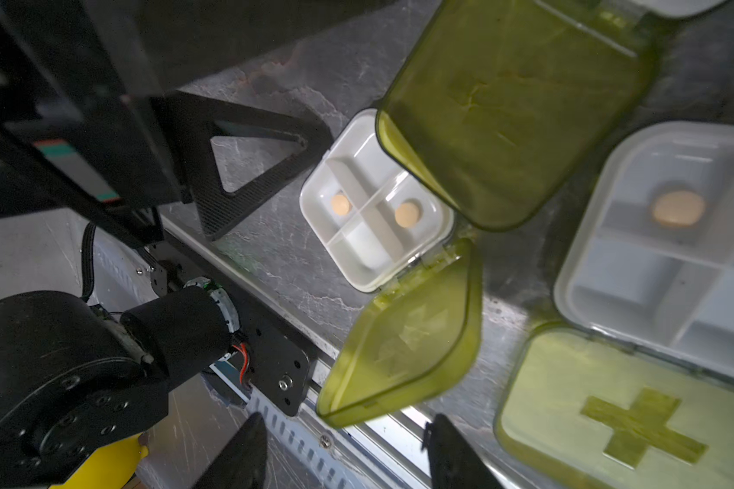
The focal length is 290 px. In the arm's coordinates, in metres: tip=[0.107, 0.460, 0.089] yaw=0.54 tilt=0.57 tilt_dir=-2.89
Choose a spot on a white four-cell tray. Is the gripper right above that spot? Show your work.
White four-cell tray: at (683, 291)
Where the gripper would land: (428, 321)
Gap right in the picture ≈ 0.083 m
Gap up in the picture ≈ 0.041 m
Picture right, in the arm's axes = (cos(yaw), sin(yaw)) = (cos(0.54), sin(0.54)) = (0.858, 0.514)
Picture up, in the arm's axes = (-sin(yaw), cos(yaw)) = (-0.514, 0.858)
Move = gap right × picture right + gap up × picture up = 0.083 × (0.858, 0.514) + 0.041 × (-0.514, 0.858) = (0.050, 0.078) m
Goal = tip + move = (0.107, 0.460) + (0.050, 0.078) = (0.157, 0.538) m
Distance to move = √(0.050² + 0.078²) = 0.093 m
Lined up (within 0.02 m)? 0.093 ≥ 0.02, so no
